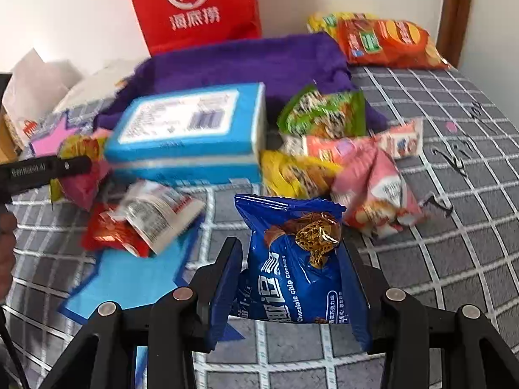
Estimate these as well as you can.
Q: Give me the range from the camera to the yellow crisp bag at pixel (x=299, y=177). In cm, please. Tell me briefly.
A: The distance between the lens and the yellow crisp bag at pixel (x=299, y=177) is 16.5 cm.
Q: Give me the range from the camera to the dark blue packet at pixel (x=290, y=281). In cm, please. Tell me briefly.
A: The distance between the lens and the dark blue packet at pixel (x=290, y=281) is 10.9 cm.
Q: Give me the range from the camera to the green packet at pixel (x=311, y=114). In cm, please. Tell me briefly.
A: The distance between the lens and the green packet at pixel (x=311, y=114) is 23.0 cm.
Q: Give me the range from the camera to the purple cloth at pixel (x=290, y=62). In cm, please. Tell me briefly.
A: The distance between the lens and the purple cloth at pixel (x=290, y=62) is 39.1 cm.
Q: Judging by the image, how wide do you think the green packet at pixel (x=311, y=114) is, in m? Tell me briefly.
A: The width of the green packet at pixel (x=311, y=114) is 0.039 m.
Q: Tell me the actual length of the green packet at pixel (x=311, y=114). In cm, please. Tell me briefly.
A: At full length, the green packet at pixel (x=311, y=114) measures close to 7.5 cm.
